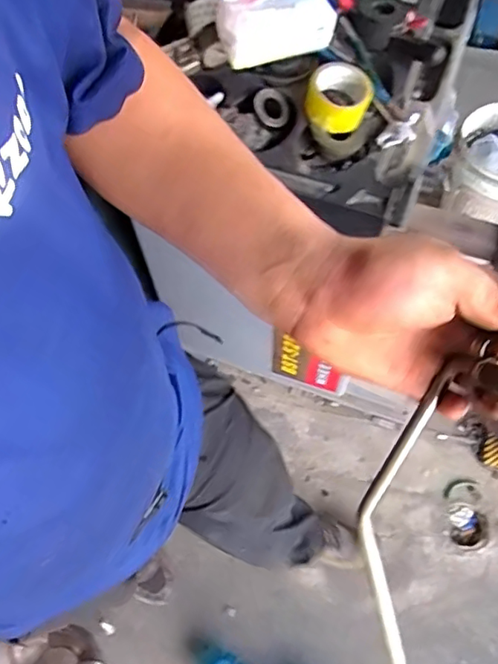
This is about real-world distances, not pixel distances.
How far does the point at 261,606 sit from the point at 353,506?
313mm

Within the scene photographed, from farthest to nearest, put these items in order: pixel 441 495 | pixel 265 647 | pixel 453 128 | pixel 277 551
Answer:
pixel 453 128 → pixel 441 495 → pixel 265 647 → pixel 277 551

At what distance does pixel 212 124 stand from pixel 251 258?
100mm

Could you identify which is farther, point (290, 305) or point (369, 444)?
point (369, 444)

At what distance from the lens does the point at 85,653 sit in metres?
1.143

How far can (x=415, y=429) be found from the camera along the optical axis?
0.359m

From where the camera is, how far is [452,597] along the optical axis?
4.022 ft

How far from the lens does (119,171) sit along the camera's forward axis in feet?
1.194

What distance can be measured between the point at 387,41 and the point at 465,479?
986 millimetres

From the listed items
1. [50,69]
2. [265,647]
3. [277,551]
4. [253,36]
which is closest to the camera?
[50,69]

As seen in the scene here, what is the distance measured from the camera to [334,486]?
4.457 ft

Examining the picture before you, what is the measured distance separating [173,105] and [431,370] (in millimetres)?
229

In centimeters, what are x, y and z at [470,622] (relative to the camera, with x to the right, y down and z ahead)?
(48.7, 64.2, 120.7)

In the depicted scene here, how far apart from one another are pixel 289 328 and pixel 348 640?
1.121 m

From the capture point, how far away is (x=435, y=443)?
1410 mm

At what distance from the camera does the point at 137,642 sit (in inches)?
48.41

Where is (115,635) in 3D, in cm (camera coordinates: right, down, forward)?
(-29.9, 68.0, 121.9)

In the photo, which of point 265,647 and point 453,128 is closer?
point 265,647

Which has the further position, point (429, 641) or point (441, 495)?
point (441, 495)

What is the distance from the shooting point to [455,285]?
0.928 ft

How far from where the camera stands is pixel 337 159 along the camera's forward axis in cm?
83.9

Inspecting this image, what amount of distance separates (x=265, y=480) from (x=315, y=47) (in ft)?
2.118

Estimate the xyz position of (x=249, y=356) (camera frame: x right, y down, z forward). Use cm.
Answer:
(0.1, 6.5, 144.3)
